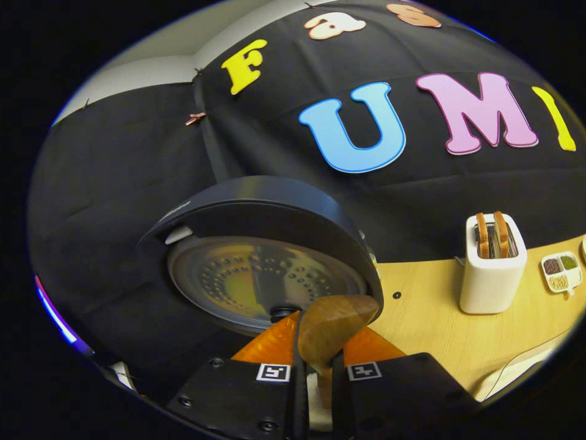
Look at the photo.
the table near column 436, row 318 camera distance - 287 mm
the point at column 365, row 98 camera distance - 452 mm
the spoon near column 329, row 327 camera distance - 77 mm
the point at column 321, row 247 camera distance - 107 mm
the point at column 250, row 313 camera distance - 200 mm
